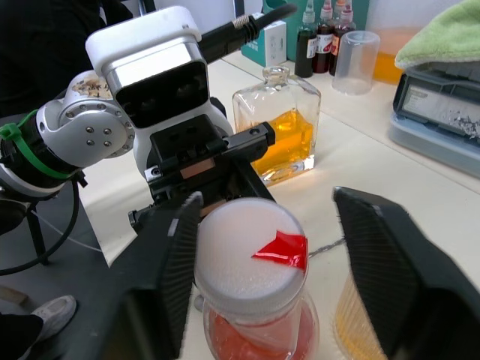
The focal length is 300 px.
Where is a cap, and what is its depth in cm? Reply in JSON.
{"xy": [250, 251], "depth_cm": 9.3}
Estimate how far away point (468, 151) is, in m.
0.355
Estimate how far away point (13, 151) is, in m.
0.212
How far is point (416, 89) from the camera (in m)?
0.380
